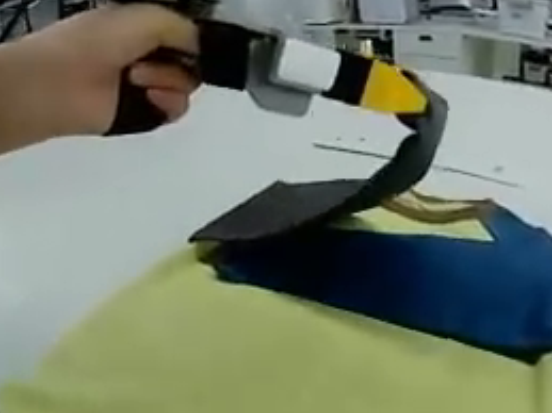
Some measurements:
Measured from the camera, the spot at pixel (203,286) is 36.2 cm away.
The distance of the spot at pixel (203,286) from the spot at pixel (369,213) is about 17.3 cm.
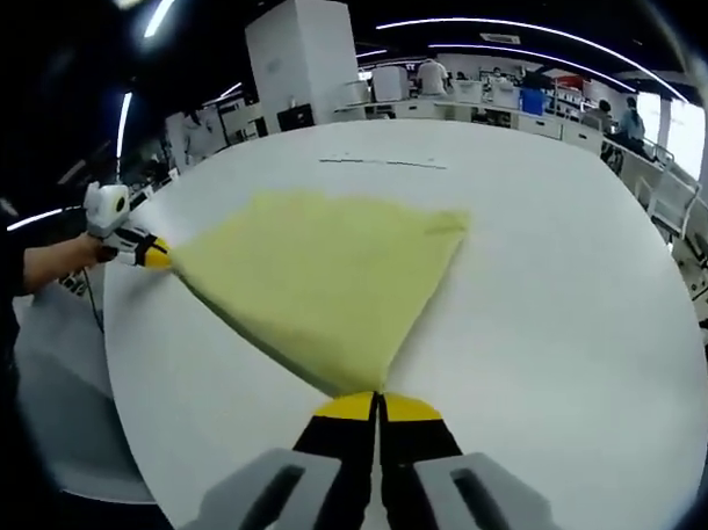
Measured from the camera, the spot at pixel (406,131) is 65.2 cm away.
The distance of the spot at pixel (418,193) from the spot at pixel (427,310) is about 20.0 cm.
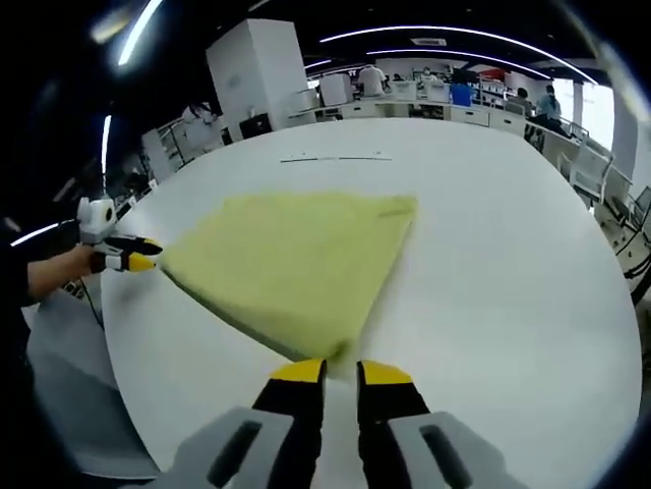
Measured from the camera, the spot at pixel (485,348) is 11.2 cm away.
The distance of the spot at pixel (411,247) from the spot at pixel (485,348) is about 11.3 cm.
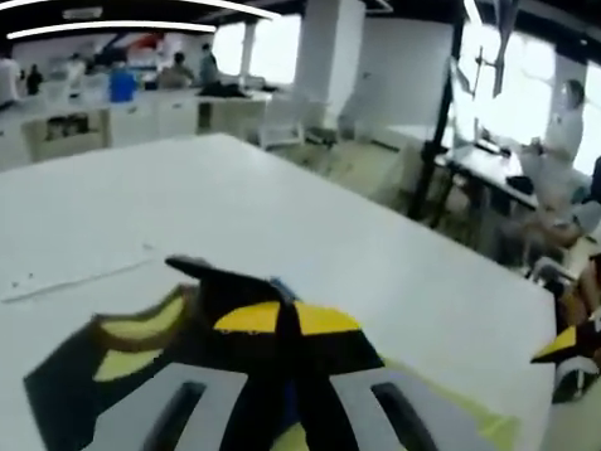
Measured from the camera, the spot at pixel (329,122) is 364.2 cm away.
The distance of the spot at pixel (258,227) from the spot at pixel (326,130) is about 295.3 cm.
